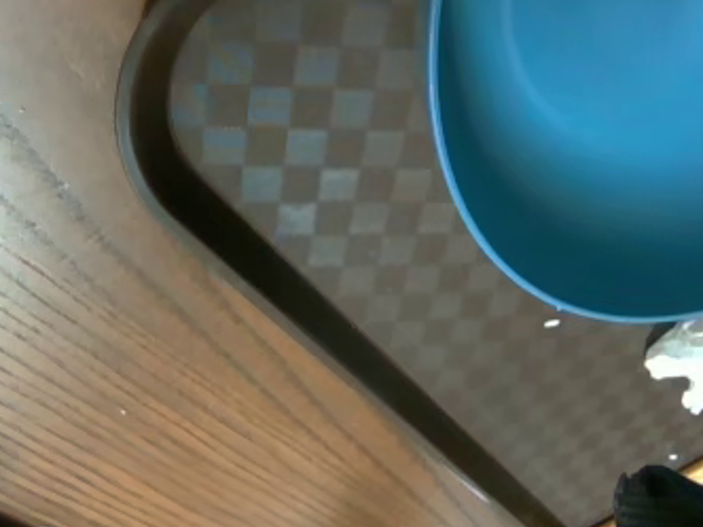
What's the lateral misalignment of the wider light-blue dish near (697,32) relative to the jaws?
Roughly 12.8 cm right.
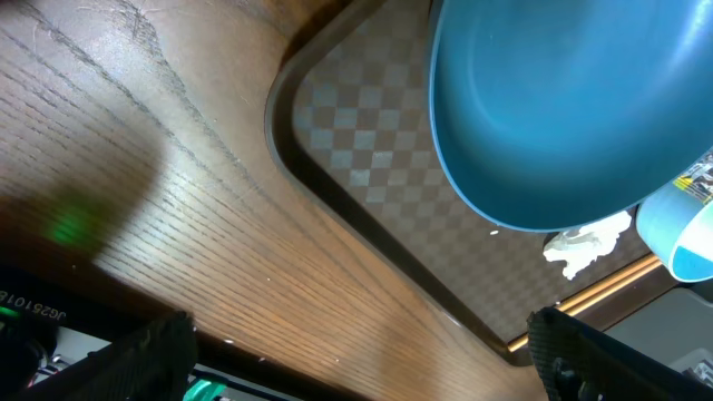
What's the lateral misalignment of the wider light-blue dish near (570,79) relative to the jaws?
Roughly 12.8 cm right.
